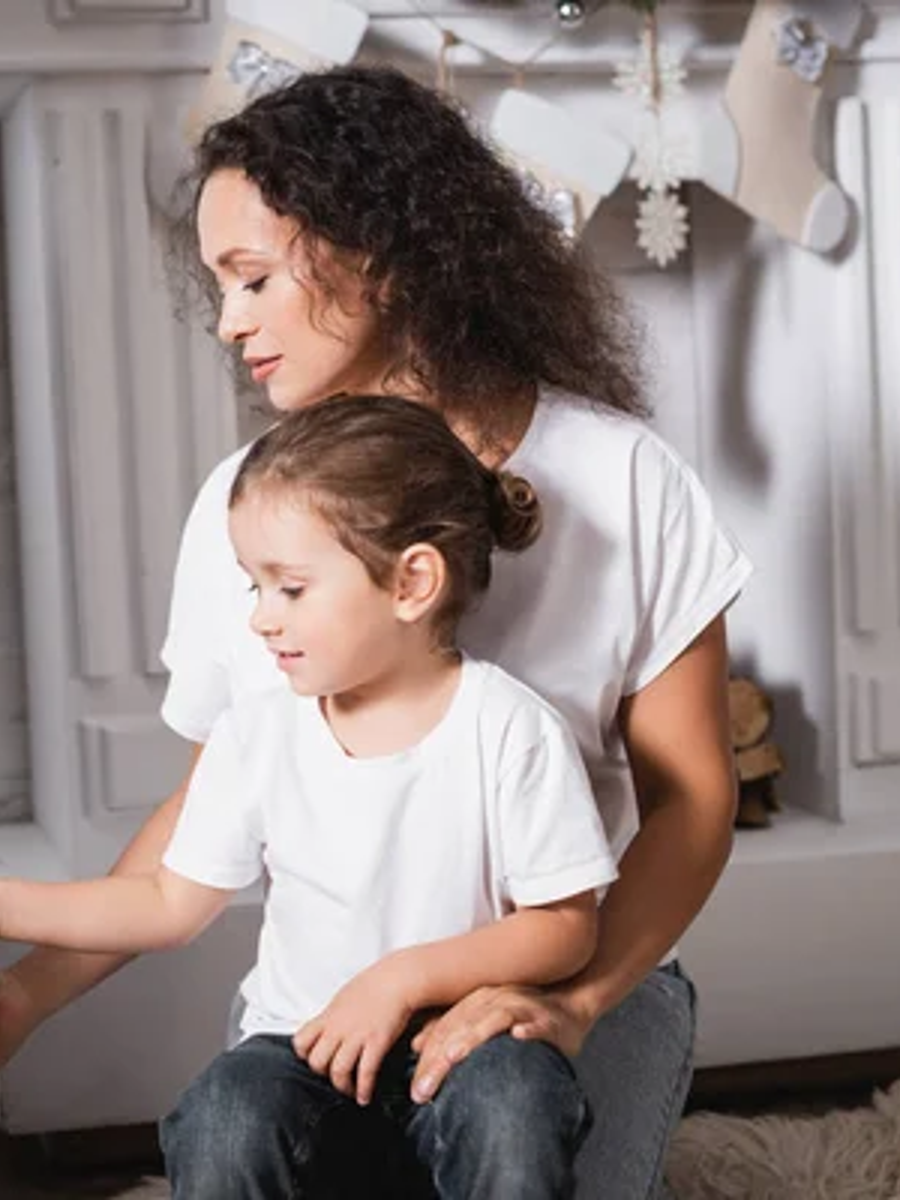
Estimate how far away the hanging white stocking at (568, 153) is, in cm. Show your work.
Opposite edges: (497, 99), (612, 193)
Physical span ≈ 15.6 cm
Span in the image = √((612 − 497)² + (193 − 99)²) = 149 px
Focal length ≈ 2160 px
Distance = focal length × physical span / span in the image = 2160 × 15.6 / 149 = 226.1 cm
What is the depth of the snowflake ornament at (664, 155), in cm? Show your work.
Opposite edges: (662, 109), (662, 190)
Physical span ≈ 8.7 cm
Span in the image = 190 − 109 = 81 px
Distance = focal length × physical span / span in the image = 2160 × 8.7 / 81 = 232.0 cm
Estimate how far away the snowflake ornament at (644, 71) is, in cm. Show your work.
Opposite edges: (656, 25), (617, 90)
Physical span ≈ 8.1 cm
Span in the image = √((656 − 617)² + (90 − 25)²) = 76 px
Distance = focal length × physical span / span in the image = 2160 × 8.1 / 76 = 230.2 cm
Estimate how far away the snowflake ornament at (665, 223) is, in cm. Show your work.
Opposite edges: (662, 187), (662, 267)
Physical span ≈ 8.6 cm
Span in the image = 267 − 187 = 80 px
Distance = focal length × physical span / span in the image = 2160 × 8.6 / 80 = 232.2 cm
